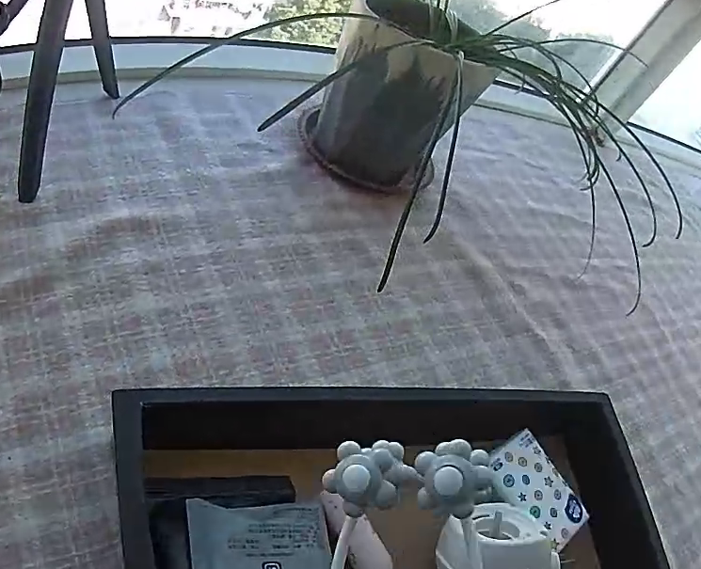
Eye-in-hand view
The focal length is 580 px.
closest to lens, the spot at pixel (386, 406) or the spot at pixel (358, 154): the spot at pixel (386, 406)
distance camera to the spot at pixel (461, 365): 0.405m
point-to-point distance the spot at pixel (358, 154)–the spot at pixel (461, 365): 0.197m
distance camera to the spot at pixel (239, 421): 0.278m
the spot at pixel (587, 397) depth estimate: 0.368m
the spot at pixel (409, 565) distance to camera: 0.283m
the spot at pixel (79, 383) depth (from camera): 0.290m
